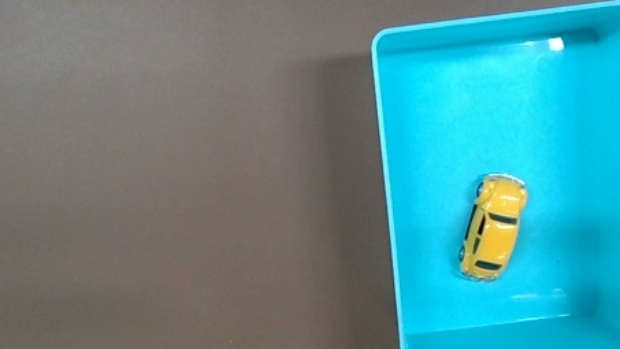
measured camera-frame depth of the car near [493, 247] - 52.7 cm.
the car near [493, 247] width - 4.9 cm.
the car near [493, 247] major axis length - 11.0 cm.
